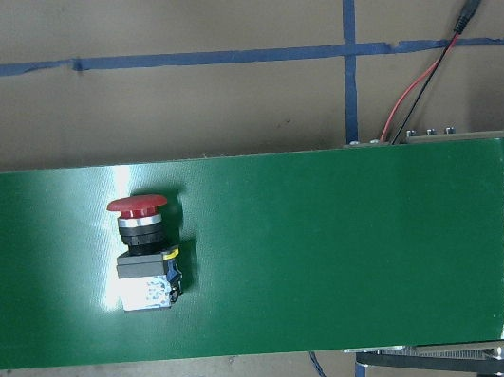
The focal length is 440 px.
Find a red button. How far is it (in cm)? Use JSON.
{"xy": [136, 206], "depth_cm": 30.6}
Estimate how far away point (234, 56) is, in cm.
37.8
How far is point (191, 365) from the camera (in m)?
0.411
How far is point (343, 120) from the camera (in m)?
0.382
